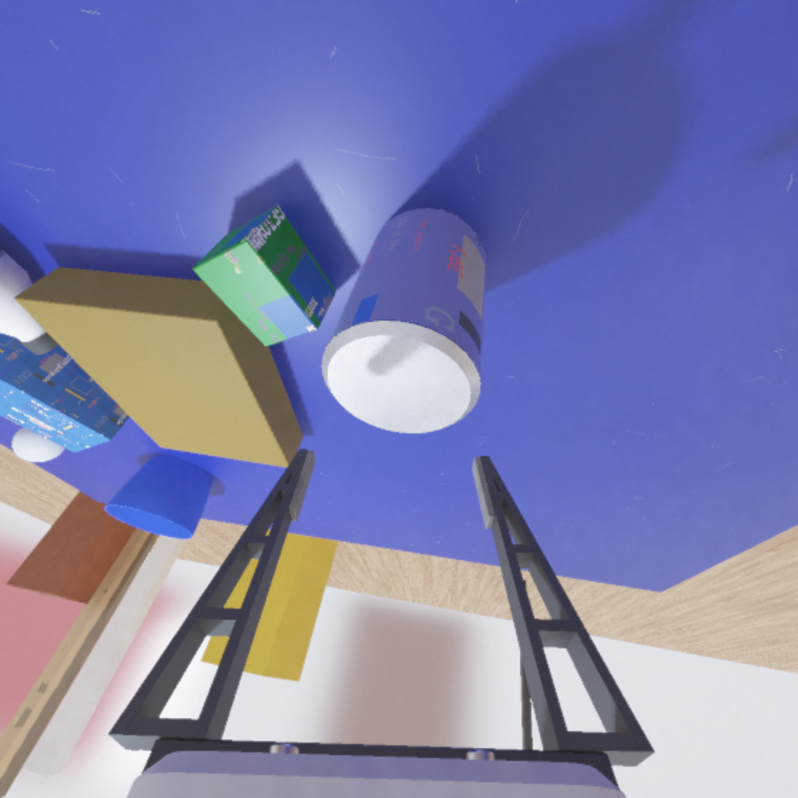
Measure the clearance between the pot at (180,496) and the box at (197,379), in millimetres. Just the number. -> 130
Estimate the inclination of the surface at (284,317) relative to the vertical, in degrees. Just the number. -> 90
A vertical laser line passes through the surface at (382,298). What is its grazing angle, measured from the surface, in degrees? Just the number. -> 0
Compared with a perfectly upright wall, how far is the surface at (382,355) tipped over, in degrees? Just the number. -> 90
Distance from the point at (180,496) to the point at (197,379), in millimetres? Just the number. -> 312
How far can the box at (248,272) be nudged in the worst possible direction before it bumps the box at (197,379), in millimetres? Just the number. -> 18
